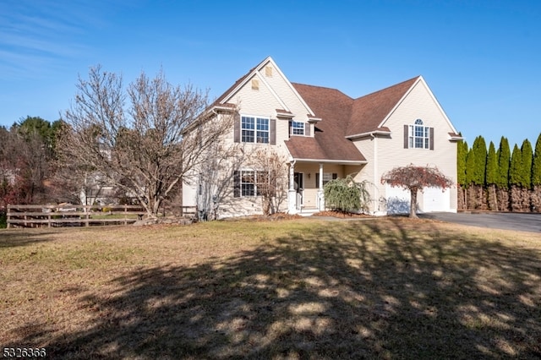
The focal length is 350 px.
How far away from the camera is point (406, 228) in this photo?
14695 mm

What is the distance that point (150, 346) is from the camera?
156 inches

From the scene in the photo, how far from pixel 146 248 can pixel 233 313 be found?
583 cm

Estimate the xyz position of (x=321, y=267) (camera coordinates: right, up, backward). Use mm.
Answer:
(1110, -1900, -7695)

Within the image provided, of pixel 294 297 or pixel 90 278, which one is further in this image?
pixel 90 278

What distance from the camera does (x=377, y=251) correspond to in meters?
9.65

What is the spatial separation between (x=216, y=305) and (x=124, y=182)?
16.9 m

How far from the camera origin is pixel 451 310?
514cm

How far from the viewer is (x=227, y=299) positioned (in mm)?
5523

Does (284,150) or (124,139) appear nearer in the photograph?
(124,139)

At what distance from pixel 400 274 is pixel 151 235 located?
8.96 m

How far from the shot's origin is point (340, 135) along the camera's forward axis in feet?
79.8

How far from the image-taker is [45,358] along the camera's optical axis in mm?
3664

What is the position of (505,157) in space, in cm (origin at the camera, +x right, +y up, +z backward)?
(1769, 168, -2664)

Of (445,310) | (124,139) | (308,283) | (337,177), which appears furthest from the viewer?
(337,177)

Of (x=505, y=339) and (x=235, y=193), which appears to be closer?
(x=505, y=339)

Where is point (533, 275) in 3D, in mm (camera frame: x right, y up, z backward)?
(5232, -1906, -7043)

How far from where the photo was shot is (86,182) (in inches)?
781

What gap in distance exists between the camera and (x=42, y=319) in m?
4.71

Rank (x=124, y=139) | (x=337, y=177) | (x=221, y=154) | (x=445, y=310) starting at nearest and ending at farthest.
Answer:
(x=445, y=310) → (x=124, y=139) → (x=221, y=154) → (x=337, y=177)

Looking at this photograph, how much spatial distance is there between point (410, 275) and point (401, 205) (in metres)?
16.7

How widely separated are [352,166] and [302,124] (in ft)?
15.2

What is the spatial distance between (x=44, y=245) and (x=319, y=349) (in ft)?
32.3
